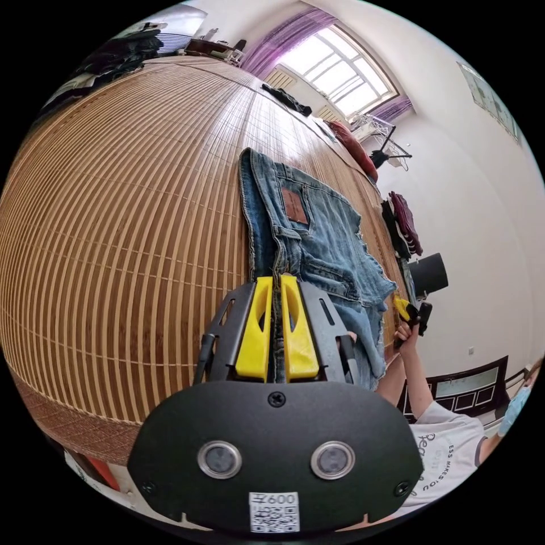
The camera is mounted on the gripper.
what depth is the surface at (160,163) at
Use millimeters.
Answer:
Maybe 178 mm.
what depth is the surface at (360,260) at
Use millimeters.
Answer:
Roughly 469 mm.
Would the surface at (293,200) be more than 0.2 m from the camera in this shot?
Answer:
yes
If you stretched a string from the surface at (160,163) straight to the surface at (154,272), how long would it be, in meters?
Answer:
I get 0.184 m.
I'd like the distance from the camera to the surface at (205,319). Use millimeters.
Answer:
Around 178 mm.
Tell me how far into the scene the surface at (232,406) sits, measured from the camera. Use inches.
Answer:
1.7 in.
